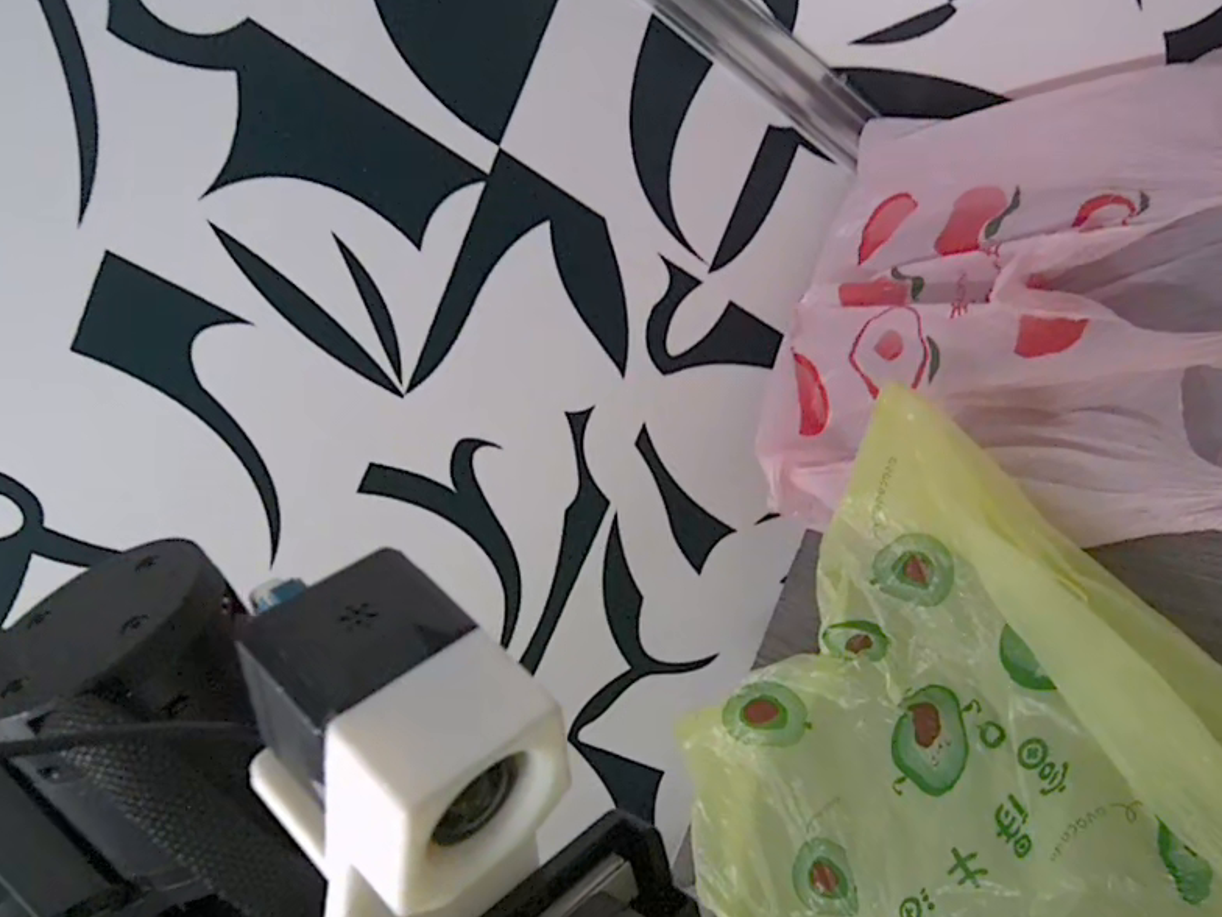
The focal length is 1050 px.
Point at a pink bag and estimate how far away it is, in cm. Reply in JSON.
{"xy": [1065, 248], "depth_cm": 58.2}
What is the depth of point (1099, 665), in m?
0.475
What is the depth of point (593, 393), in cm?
74.0
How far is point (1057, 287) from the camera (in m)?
0.587
